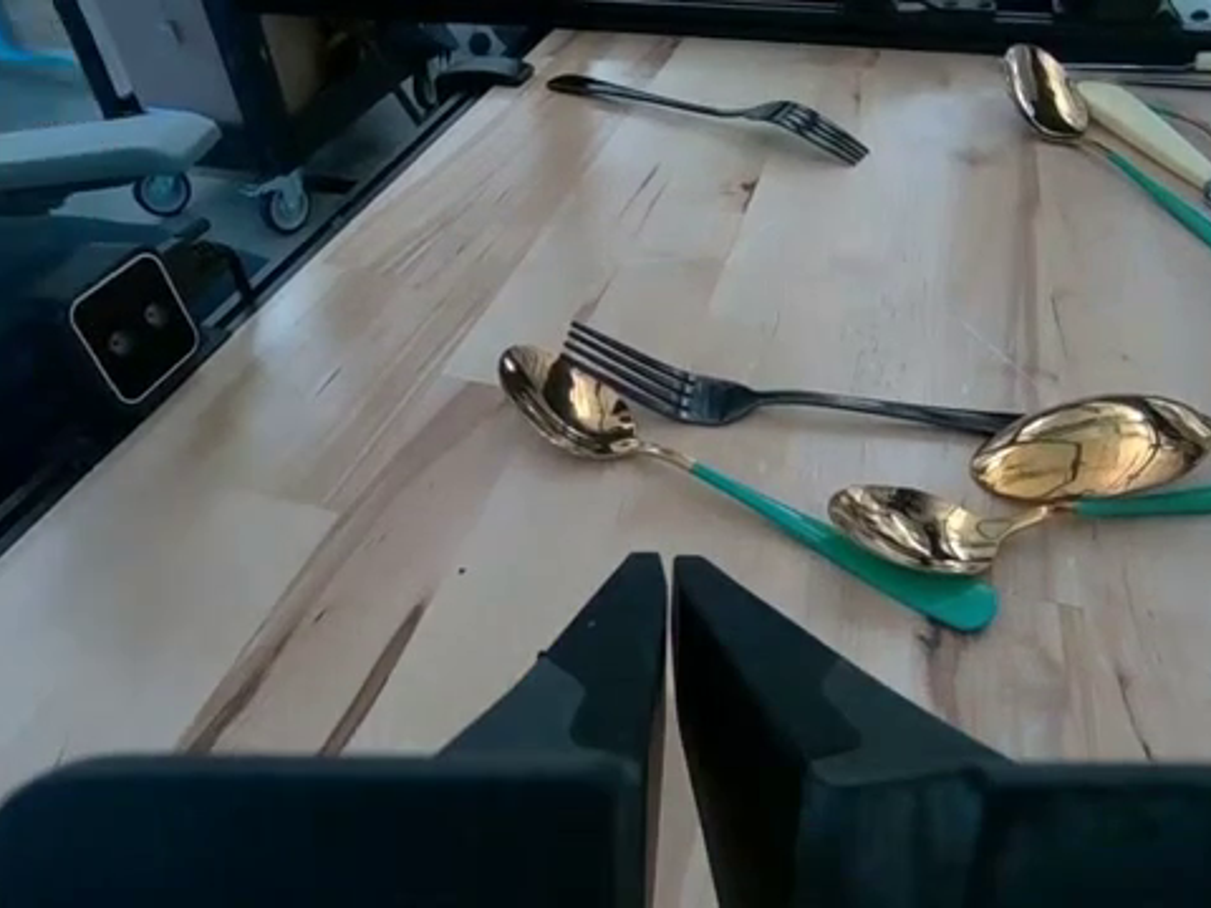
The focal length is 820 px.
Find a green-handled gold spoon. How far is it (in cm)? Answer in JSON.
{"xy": [579, 414], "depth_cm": 27.5}
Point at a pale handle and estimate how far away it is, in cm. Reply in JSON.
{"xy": [1116, 104], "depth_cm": 42.6}
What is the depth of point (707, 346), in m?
0.318
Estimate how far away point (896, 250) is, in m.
0.360
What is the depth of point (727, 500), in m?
0.260
